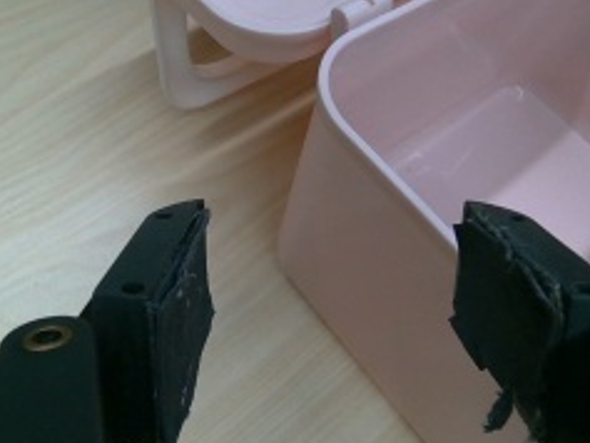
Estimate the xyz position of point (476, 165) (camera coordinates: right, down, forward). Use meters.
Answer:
(0.104, -0.032, 0.310)

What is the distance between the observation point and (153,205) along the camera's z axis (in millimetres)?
267

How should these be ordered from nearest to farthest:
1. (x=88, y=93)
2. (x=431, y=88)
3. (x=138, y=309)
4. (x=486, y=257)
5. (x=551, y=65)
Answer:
(x=138, y=309)
(x=486, y=257)
(x=431, y=88)
(x=88, y=93)
(x=551, y=65)

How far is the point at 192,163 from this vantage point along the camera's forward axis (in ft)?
0.92

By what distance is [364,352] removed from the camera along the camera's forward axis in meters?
0.23

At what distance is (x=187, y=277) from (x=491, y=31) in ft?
0.71

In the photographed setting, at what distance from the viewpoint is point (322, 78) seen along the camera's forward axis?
6.08 inches

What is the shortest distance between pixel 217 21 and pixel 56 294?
0.469 feet

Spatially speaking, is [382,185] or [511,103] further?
[511,103]

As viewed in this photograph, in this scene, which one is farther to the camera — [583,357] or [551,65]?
[551,65]

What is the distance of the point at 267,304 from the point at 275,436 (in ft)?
0.19

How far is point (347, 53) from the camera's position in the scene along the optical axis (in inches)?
6.54

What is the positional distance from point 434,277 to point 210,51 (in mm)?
211

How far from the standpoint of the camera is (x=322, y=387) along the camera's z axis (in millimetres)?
242

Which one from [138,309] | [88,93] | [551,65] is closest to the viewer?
[138,309]

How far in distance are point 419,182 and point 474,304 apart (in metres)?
0.21

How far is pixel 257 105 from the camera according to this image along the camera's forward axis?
0.30m

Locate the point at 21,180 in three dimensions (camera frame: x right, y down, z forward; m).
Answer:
(-0.133, -0.020, 0.260)

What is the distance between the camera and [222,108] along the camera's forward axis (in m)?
0.30

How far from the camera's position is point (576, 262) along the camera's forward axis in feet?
0.26

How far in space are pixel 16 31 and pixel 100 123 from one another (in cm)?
7.9

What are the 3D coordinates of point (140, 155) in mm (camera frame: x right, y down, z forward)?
(-80, -34, 278)
